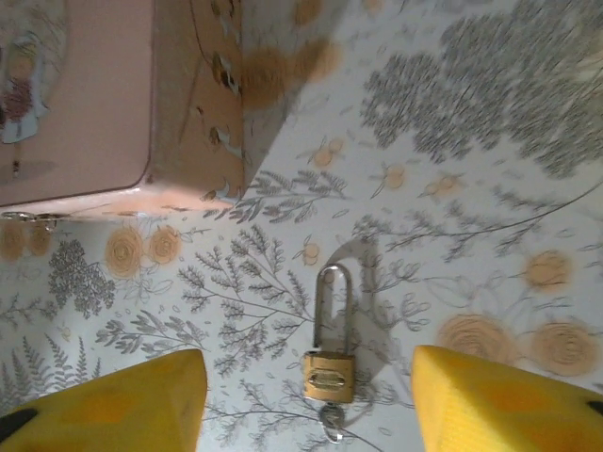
[request] What's the planar correction from the current tool axis to the key near <332, 419>?
[reply] The offset is 0.6 inches to the right and 5.0 inches down.
[request] How far ahead along the tool axis is the key near <332, 419> from the TCP?
[reply] 3.2 inches from the fingertips.
